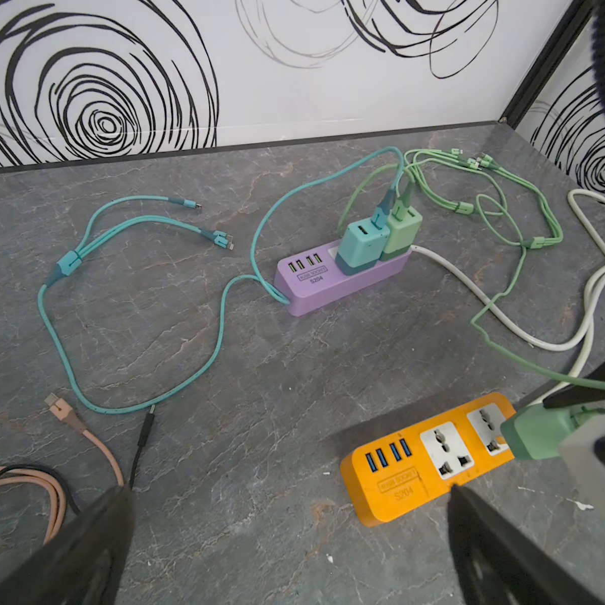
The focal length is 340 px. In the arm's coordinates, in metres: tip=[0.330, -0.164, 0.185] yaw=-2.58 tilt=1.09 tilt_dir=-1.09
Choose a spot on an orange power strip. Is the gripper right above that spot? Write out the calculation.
Orange power strip: pixel (399, 471)
Going straight down, the gripper lands at: (245, 541)
Offset right in the picture ≈ 0.110 m
Offset up in the picture ≈ 0.040 m
Picture right, in the arm's axes = (cos(yaw), sin(yaw)) = (cos(-2.58), sin(-2.58)) = (-0.846, -0.533)
Picture up, in the arm's axes = (-sin(yaw), cos(yaw)) = (0.533, -0.846)
Move = offset right × picture right + offset up × picture up = 0.110 × (-0.846, -0.533) + 0.040 × (0.533, -0.846) = (-0.072, -0.092) m
Goal = tip + move = (0.330, -0.164) + (-0.072, -0.092) = (0.258, -0.256) m
Distance to move = √((-0.072)² + (-0.092)²) = 0.117 m
Lined up (within 0.02 m)? 0.117 ≥ 0.02, so no
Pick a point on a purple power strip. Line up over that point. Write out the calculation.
Purple power strip: pixel (311, 282)
Going straight down, the gripper lands at: (245, 541)
Offset right in the picture ≈ 0.049 m
Offset up in the picture ≈ 0.201 m
Picture right, in the arm's axes = (cos(yaw), sin(yaw)) = (cos(-2.58), sin(-2.58)) = (-0.846, -0.533)
Picture up, in the arm's axes = (-sin(yaw), cos(yaw)) = (0.533, -0.846)
Move = offset right × picture right + offset up × picture up = 0.049 × (-0.846, -0.533) + 0.201 × (0.533, -0.846) = (0.066, -0.196) m
Goal = tip + move = (0.330, -0.164) + (0.066, -0.196) = (0.396, -0.360) m
Distance to move = √(0.066² + (-0.196)²) = 0.207 m
Lined up before the move (within 0.02 m)? 0.207 ≥ 0.02, so no
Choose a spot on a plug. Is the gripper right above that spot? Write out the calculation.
Plug: pixel (362, 242)
Going straight down, the gripper lands at: (245, 541)
Offset right in the picture ≈ 0.088 m
Offset up in the picture ≈ 0.214 m
Picture right, in the arm's axes = (cos(yaw), sin(yaw)) = (cos(-2.58), sin(-2.58)) = (-0.846, -0.533)
Picture up, in the arm's axes = (-sin(yaw), cos(yaw)) = (0.533, -0.846)
Move = offset right × picture right + offset up × picture up = 0.088 × (-0.846, -0.533) + 0.214 × (0.533, -0.846) = (0.040, -0.228) m
Goal = tip + move = (0.330, -0.164) + (0.040, -0.228) = (0.370, -0.392) m
Distance to move = √(0.040² + (-0.228)²) = 0.231 m
Lined up (within 0.02 m)? 0.231 ≥ 0.02, so no
